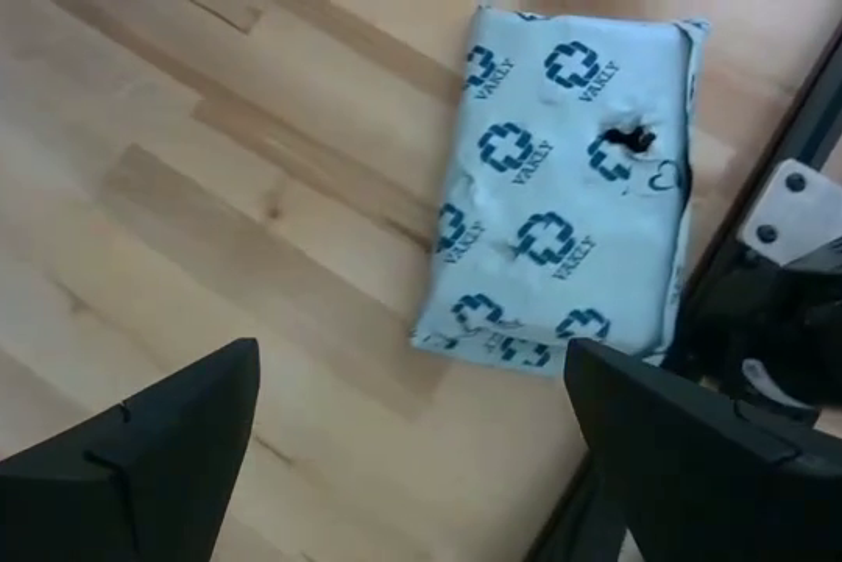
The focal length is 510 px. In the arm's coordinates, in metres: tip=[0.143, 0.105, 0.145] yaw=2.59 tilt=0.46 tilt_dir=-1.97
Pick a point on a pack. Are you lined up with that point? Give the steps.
Pack: pixel (560, 219)
Going straight down, the gripper lands at: (420, 346)
Offset right in the picture ≈ 0.063 m
Offset up in the picture ≈ 0.059 m
Picture right, in the arm's axes = (cos(yaw), sin(yaw)) = (cos(2.59), sin(2.59)) = (-0.852, 0.524)
Picture up, in the arm's axes = (-sin(yaw), cos(yaw)) = (-0.524, -0.852)
Move = offset right × picture right + offset up × picture up = 0.063 × (-0.852, 0.524) + 0.059 × (-0.524, -0.852) = (-0.085, -0.017) m
Target = tip + move = (0.143, 0.105) + (-0.085, -0.017) = (0.058, 0.088) m
Length of the move = √((-0.085)² + (-0.017)²) = 0.087 m
Lined up (within 0.02 m)? 0.087 ≥ 0.02, so no
